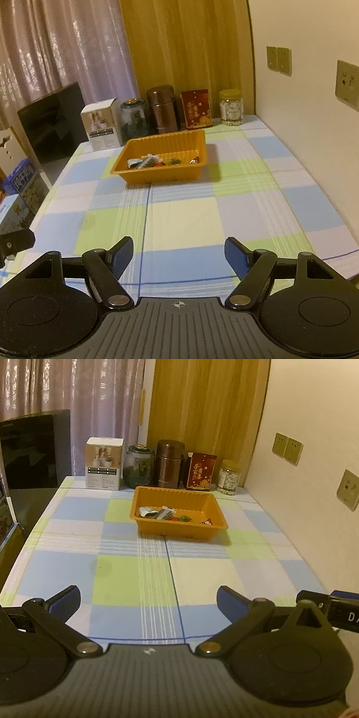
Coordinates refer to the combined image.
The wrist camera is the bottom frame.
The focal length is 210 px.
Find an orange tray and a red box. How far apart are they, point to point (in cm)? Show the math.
Orange tray: at (143, 520), depth ≈ 54.2 cm
Red box: at (201, 475), depth ≈ 82.4 cm
Difference in the image plane ≈ 31.0 cm
Depth difference = 82.4 - 54.2 = 28.2 cm
Total distance = sqrt(difference in the image plane^2 + depth difference^2) = sqrt(31.0^2 + 28.2^2) = 41.9 cm
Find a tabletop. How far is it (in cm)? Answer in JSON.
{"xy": [126, 577], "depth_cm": 46.3}
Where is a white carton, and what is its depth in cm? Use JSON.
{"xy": [105, 463], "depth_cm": 72.3}
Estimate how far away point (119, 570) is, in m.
0.48
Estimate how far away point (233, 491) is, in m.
0.87
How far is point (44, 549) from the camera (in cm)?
49.6
